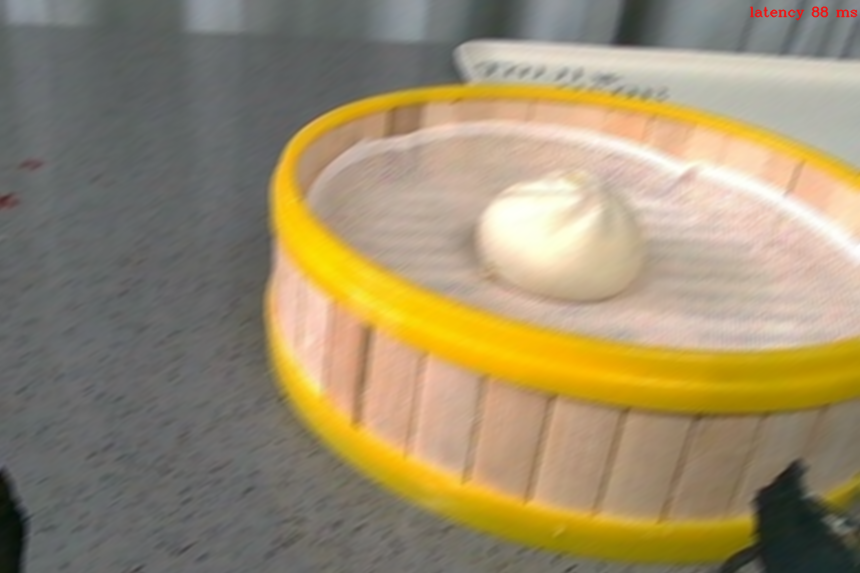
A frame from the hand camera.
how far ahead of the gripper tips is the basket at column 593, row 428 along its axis Close to 10.0 centimeters.
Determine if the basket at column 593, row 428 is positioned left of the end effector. No.
